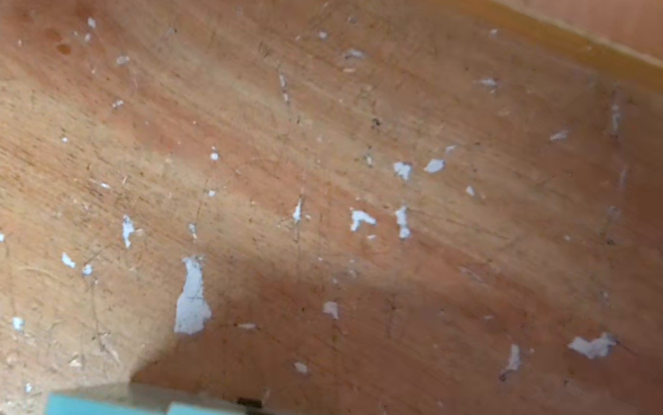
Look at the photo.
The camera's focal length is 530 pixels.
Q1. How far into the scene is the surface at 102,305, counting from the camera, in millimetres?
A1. 135 millimetres.

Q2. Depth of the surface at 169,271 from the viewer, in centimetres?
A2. 13.9 centimetres.

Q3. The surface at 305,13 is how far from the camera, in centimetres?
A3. 15.6 centimetres.

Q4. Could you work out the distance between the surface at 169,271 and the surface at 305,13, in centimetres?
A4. 7.8 centimetres.

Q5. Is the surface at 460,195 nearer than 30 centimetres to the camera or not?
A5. Yes.

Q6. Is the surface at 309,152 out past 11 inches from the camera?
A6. No.

